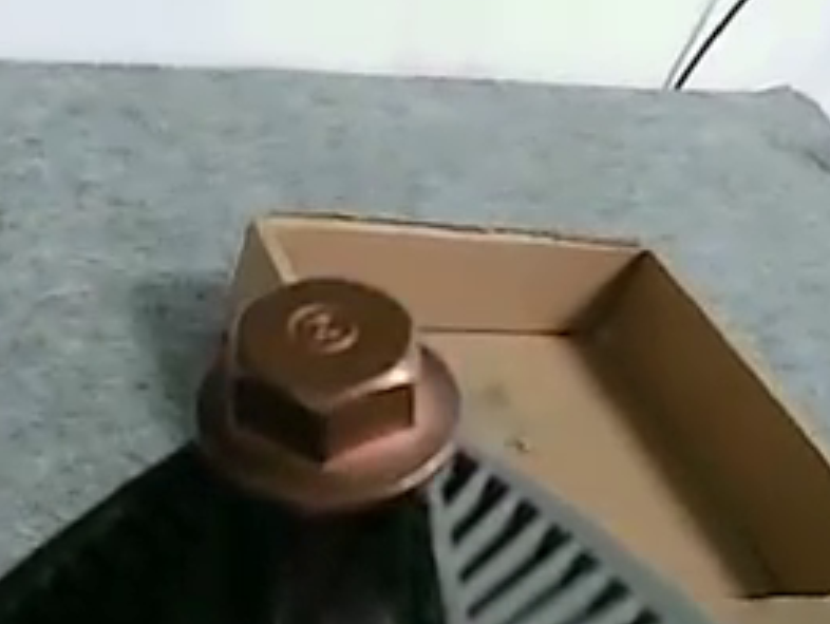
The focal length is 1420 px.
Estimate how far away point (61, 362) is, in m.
0.401
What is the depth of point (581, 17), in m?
0.697
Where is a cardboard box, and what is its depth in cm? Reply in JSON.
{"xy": [606, 388], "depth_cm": 47.9}
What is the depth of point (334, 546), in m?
0.114
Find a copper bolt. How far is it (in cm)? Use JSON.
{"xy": [324, 413], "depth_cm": 10.7}
